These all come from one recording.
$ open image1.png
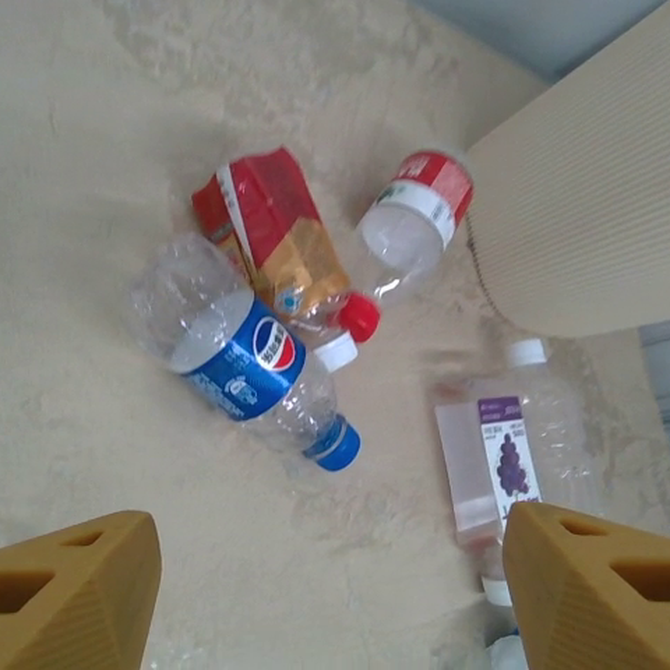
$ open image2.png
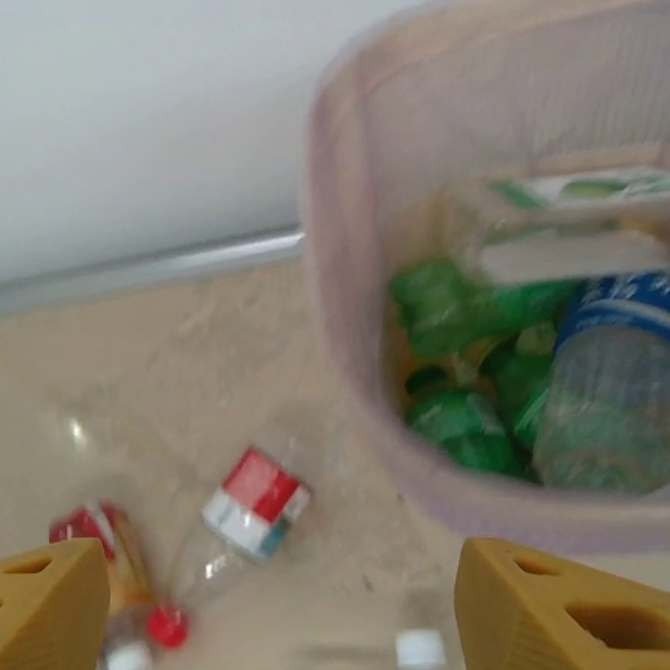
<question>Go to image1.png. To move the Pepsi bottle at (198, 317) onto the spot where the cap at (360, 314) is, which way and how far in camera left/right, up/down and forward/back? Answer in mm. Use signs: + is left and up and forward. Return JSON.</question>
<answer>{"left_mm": -80, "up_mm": 4, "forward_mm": 93}</answer>
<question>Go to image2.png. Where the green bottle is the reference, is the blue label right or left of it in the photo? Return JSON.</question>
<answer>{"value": "right"}</answer>
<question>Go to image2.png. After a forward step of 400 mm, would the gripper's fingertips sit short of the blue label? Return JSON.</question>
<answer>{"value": false}</answer>
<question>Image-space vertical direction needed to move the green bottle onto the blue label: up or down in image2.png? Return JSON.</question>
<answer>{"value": "up"}</answer>
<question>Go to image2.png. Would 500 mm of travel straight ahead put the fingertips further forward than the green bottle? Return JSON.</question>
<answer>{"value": true}</answer>
